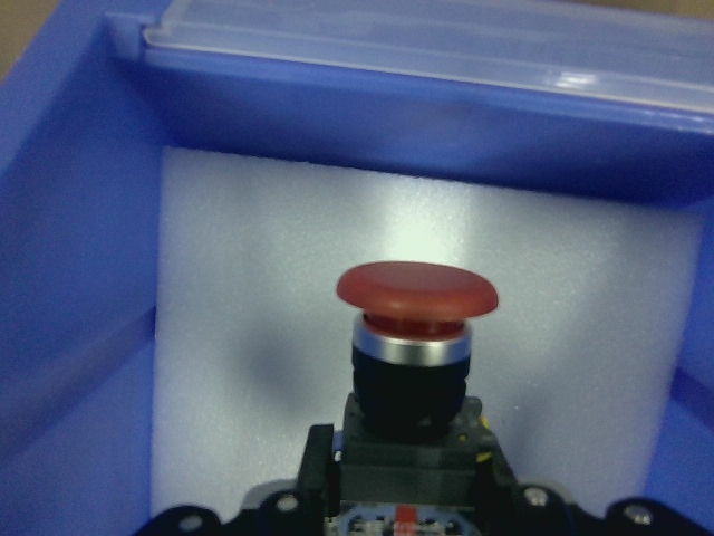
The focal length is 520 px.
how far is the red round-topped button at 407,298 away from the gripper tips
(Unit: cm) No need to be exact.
6 cm

